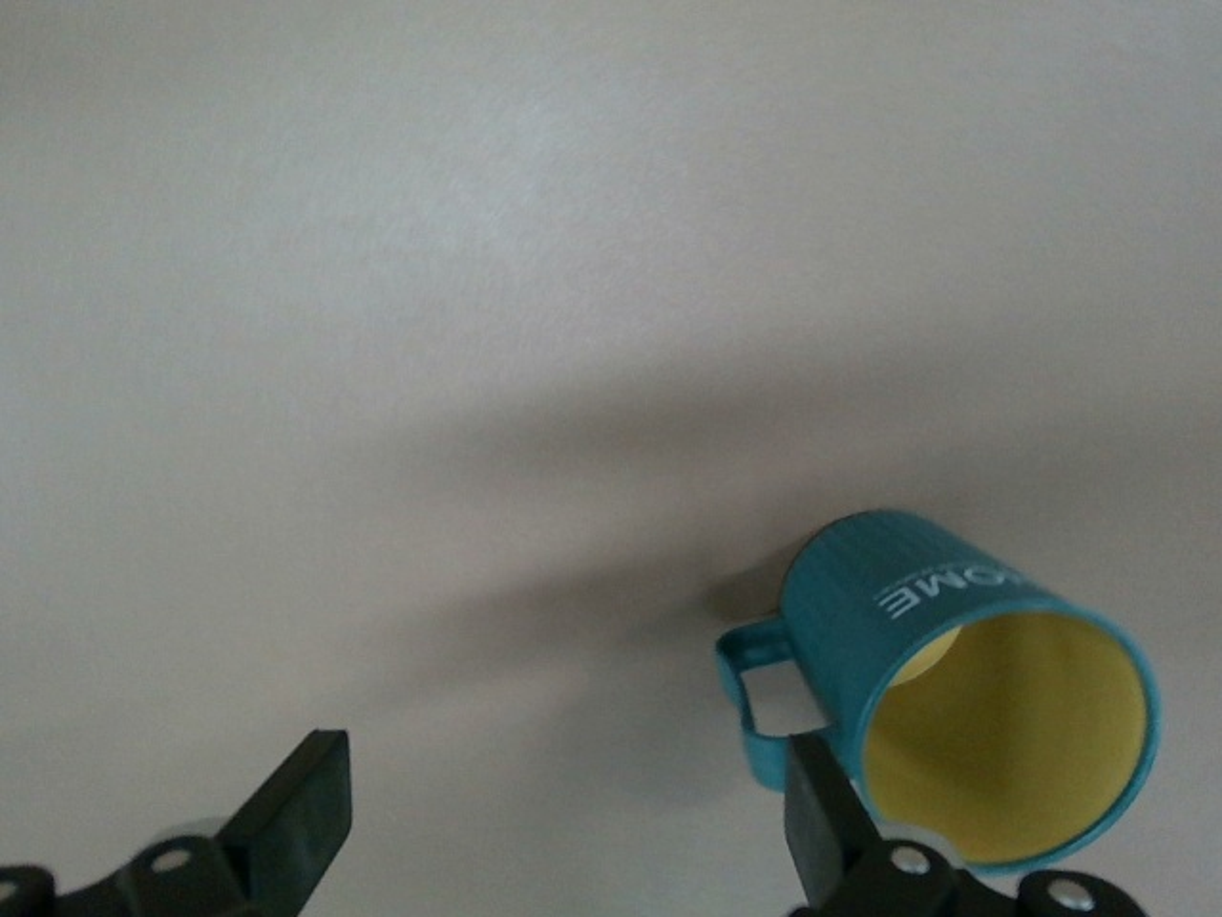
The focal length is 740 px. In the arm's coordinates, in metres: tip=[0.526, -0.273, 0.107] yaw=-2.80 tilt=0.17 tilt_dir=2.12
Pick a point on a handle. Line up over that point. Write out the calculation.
Handle: at (757, 644)
Where the gripper would land: (577, 557)
Gap right in the image ≈ 0.064 m
Gap up in the image ≈ -0.030 m
Image right, in the arm's axes = (cos(yaw), sin(yaw)) = (cos(-2.80), sin(-2.80)) = (-0.942, -0.335)
Image up, in the arm's axes = (-sin(yaw), cos(yaw)) = (0.335, -0.942)
Move = gap right × image right + gap up × image up = 0.064 × (-0.942, -0.335) + (-0.030) × (0.335, -0.942) = (-0.070, 0.007) m
New position = tip + move = (0.526, -0.273) + (-0.070, 0.007) = (0.456, -0.266) m
Length of the move = √((-0.070)² + 0.007²) = 0.070 m
Already lined up (within 0.02 m)? 0.070 ≥ 0.02, so no
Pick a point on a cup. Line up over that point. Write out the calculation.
Cup: at (990, 707)
Where the gripper would land: (577, 557)
Gap right in the image ≈ 0.140 m
Gap up in the image ≈ -0.045 m
Image right, in the arm's axes = (cos(yaw), sin(yaw)) = (cos(-2.80), sin(-2.80)) = (-0.942, -0.335)
Image up, in the arm's axes = (-sin(yaw), cos(yaw)) = (0.335, -0.942)
Move = gap right × image right + gap up × image up = 0.140 × (-0.942, -0.335) + (-0.045) × (0.335, -0.942) = (-0.147, -0.005) m
New position = tip + move = (0.526, -0.273) + (-0.147, -0.005) = (0.379, -0.278) m
Length of the move = √((-0.147)² + (-0.005)²) = 0.147 m
Already lined up (within 0.02 m)? 0.147 ≥ 0.02, so no
